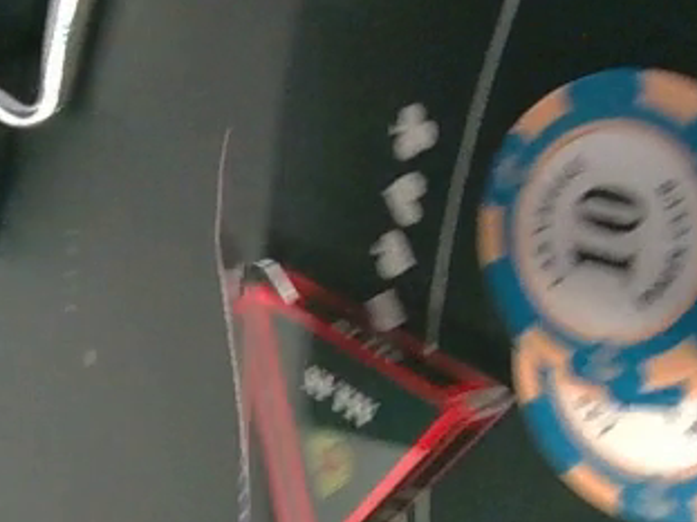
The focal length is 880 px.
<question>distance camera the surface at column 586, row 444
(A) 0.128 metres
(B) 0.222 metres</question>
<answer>A</answer>
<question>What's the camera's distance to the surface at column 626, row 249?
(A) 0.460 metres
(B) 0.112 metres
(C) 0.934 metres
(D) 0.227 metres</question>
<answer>B</answer>
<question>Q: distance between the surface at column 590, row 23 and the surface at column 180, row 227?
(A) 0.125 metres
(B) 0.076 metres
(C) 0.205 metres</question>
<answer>A</answer>
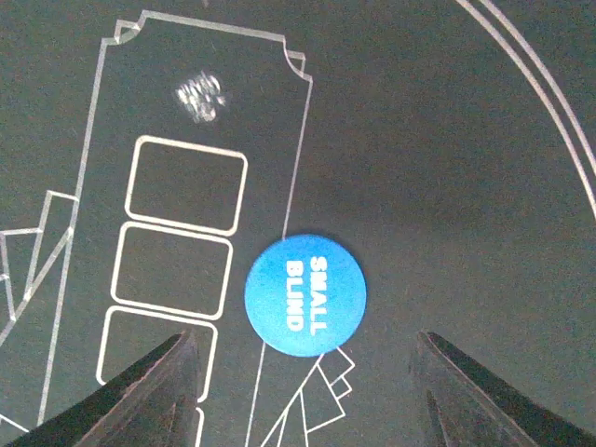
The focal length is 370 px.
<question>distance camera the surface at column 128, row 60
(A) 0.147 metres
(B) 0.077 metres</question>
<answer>A</answer>
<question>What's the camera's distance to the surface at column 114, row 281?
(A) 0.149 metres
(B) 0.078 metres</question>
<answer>A</answer>
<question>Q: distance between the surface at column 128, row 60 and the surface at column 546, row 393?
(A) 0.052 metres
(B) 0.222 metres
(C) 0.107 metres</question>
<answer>B</answer>
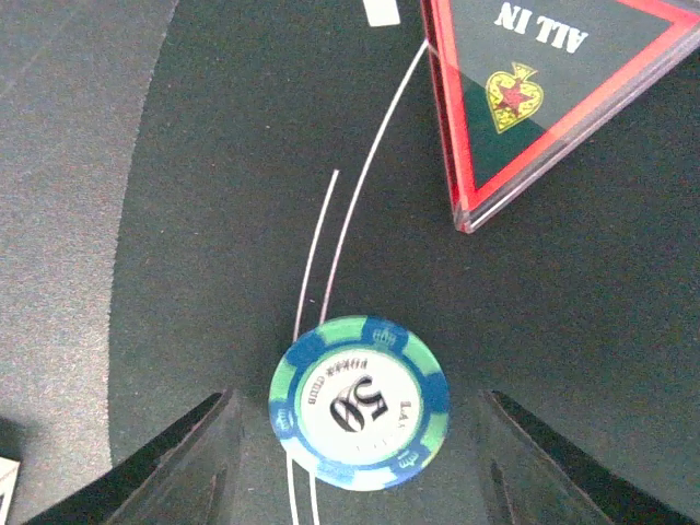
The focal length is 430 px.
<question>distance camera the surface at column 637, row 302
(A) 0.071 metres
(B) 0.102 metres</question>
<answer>B</answer>
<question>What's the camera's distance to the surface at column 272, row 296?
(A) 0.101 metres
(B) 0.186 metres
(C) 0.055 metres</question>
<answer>A</answer>
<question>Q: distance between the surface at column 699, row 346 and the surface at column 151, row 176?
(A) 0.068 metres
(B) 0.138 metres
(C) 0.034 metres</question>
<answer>B</answer>
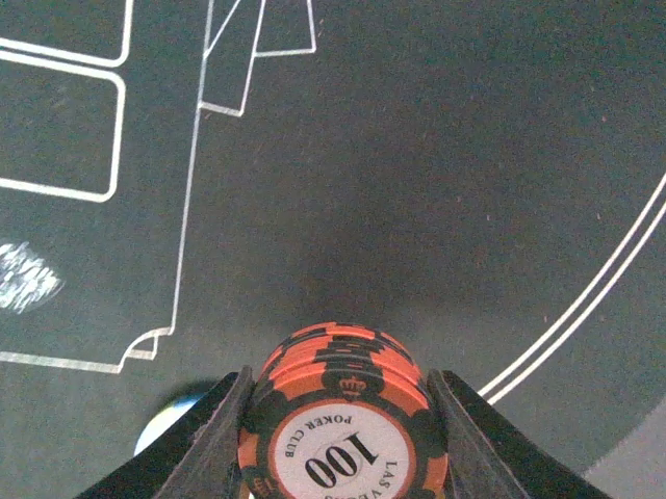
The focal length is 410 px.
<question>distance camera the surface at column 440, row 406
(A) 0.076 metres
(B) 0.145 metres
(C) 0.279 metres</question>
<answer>A</answer>
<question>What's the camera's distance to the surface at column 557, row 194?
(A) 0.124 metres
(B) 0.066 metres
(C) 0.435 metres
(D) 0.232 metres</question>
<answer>A</answer>
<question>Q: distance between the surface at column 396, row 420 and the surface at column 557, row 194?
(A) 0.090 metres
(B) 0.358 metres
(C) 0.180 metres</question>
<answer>A</answer>
